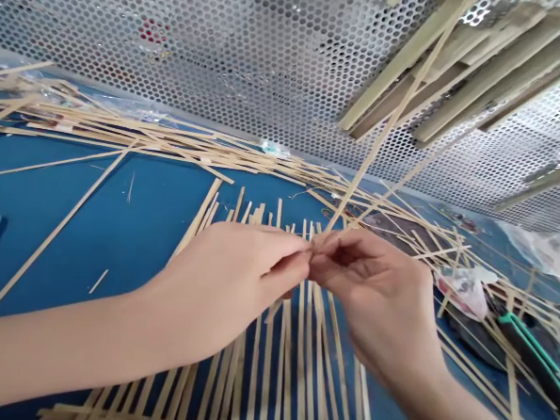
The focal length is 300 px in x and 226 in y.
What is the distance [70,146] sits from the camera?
31.9cm

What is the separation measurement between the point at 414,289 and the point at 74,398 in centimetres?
21.7

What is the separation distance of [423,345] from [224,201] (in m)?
0.273

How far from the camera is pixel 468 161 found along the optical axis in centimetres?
61.6

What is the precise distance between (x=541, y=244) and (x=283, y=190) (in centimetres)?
78.0

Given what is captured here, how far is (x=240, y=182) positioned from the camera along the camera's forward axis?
16.55 inches

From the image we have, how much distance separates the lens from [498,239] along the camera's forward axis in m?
0.744

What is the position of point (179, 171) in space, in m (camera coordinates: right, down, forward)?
(-0.134, -0.068, 0.374)

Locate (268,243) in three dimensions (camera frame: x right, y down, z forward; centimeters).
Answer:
(-0.7, 2.2, 15.0)

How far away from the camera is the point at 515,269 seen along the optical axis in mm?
643

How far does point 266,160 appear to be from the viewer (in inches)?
19.62

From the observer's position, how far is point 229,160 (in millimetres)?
442

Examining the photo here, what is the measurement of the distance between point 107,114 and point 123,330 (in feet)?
1.306

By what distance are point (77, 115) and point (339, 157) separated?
45.2cm

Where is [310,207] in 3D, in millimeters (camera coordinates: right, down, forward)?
(43, -7, 463)

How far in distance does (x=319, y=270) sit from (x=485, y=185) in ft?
2.121

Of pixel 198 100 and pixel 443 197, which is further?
pixel 443 197

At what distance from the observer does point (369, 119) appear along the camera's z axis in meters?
0.495

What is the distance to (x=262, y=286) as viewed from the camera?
0.492 feet
